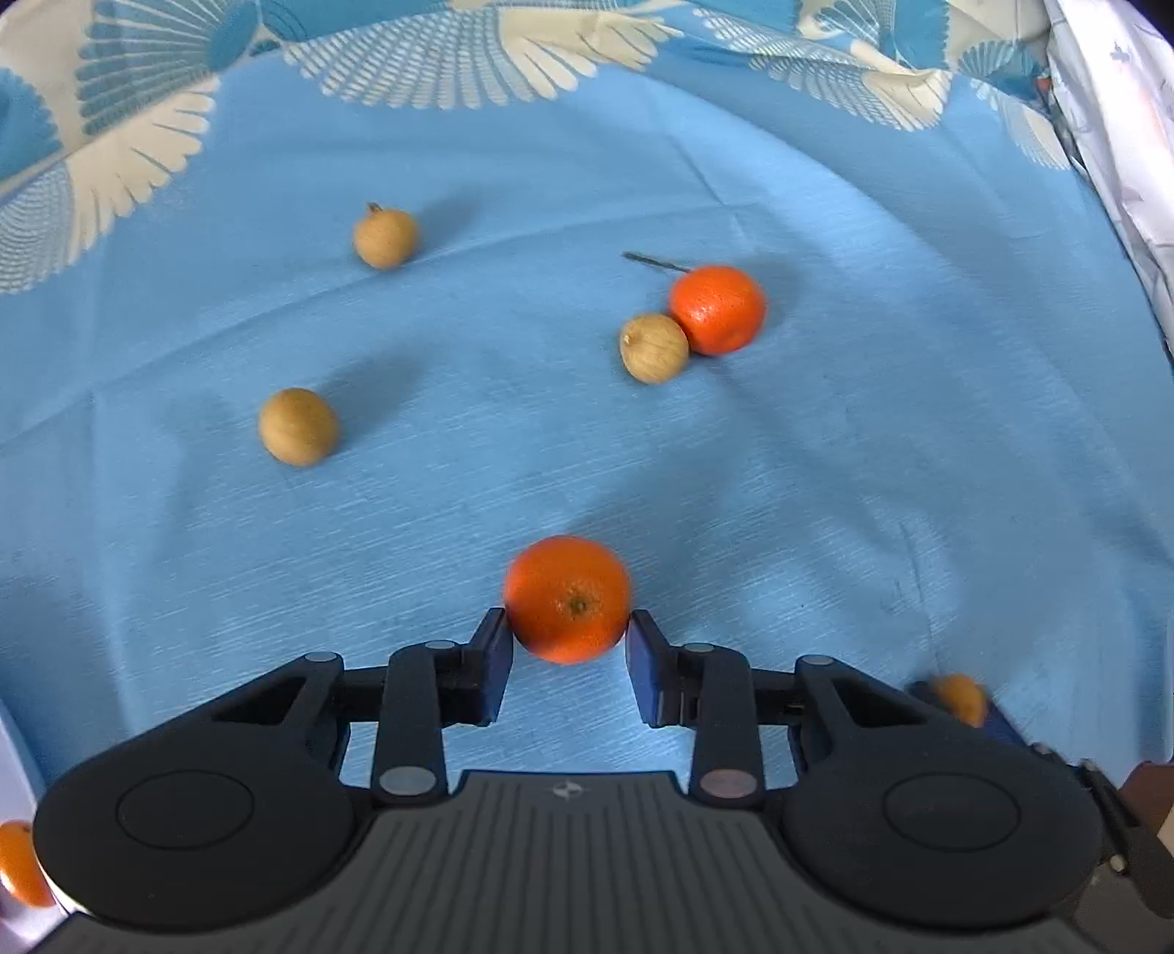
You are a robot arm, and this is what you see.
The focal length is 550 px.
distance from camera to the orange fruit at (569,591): 14 cm
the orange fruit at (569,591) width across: 3 cm
